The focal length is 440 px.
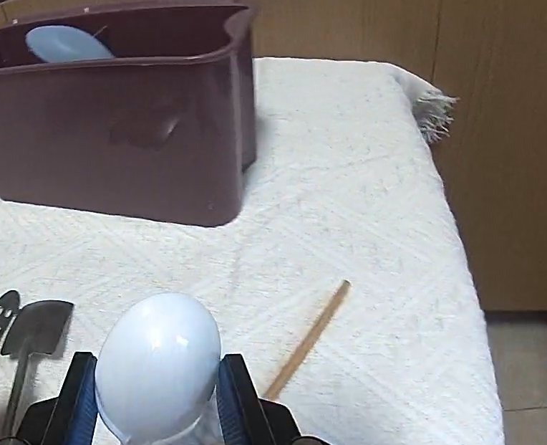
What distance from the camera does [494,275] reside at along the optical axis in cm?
63.0

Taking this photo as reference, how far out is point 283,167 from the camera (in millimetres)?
285

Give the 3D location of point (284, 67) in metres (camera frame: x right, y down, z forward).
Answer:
(0.016, -0.143, 0.395)

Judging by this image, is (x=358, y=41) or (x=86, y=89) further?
(x=358, y=41)

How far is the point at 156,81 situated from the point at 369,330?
149 millimetres

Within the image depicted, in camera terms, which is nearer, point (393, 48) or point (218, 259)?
point (218, 259)

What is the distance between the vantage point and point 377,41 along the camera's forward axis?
39.7 centimetres

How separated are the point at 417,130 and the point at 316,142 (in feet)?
0.280

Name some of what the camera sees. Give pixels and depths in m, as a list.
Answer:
- white plastic spoon [160, 367]: 0.120 m
- white cloth [339, 231]: 0.246 m
- maroon utensil bin [117, 137]: 0.210 m
- floor [525, 381]: 0.716 m

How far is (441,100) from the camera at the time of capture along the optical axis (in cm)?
42.4

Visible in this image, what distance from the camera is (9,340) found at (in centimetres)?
18.8

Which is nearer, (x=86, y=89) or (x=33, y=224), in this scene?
(x=86, y=89)

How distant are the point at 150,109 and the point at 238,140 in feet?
0.163

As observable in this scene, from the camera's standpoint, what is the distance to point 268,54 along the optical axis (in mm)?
412

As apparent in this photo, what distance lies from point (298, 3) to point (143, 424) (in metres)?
0.373

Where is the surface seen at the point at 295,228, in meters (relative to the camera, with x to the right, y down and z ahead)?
(0.012, 0.003, 0.247)

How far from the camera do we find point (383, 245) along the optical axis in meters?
0.239

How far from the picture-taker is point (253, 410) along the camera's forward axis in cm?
9.4
